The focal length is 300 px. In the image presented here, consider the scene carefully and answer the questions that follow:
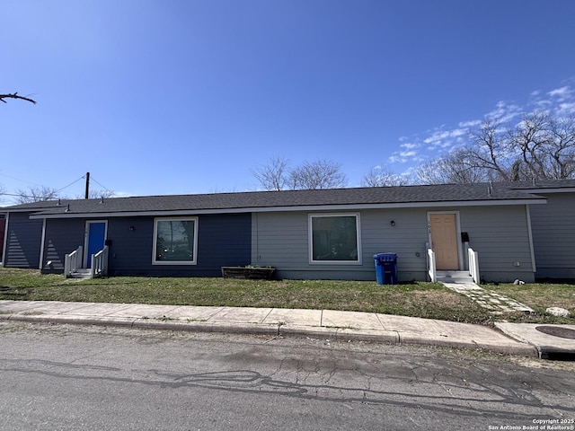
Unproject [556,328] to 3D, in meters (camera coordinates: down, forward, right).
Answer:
(2.01, 5.41, 4.79)

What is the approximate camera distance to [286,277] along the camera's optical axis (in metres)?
11.6

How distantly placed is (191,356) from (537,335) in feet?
18.1

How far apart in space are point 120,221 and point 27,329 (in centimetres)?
791

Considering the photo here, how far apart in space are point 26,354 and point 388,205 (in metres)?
9.95

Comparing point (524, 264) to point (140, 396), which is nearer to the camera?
point (140, 396)

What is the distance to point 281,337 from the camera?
5.38 m

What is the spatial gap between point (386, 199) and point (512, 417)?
8.71 metres

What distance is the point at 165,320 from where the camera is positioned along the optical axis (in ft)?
20.1

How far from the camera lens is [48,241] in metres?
13.9

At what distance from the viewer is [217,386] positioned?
3.43m

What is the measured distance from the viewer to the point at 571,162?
79.4 ft

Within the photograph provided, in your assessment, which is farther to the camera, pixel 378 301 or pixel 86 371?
pixel 378 301

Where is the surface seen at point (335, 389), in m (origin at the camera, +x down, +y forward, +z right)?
(1.94, 3.38, 0.54)

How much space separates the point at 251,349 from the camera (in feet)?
15.4

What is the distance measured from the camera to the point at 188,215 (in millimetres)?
12562

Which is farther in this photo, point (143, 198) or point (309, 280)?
point (143, 198)

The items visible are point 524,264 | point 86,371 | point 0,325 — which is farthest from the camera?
point 524,264

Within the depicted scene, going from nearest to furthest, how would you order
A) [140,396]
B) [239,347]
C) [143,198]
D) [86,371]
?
1. [140,396]
2. [86,371]
3. [239,347]
4. [143,198]

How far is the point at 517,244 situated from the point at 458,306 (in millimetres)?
5221

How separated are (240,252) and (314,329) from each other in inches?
277

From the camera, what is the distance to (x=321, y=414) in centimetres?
287

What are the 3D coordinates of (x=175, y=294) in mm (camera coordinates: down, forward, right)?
(2253, 8711, -3206)
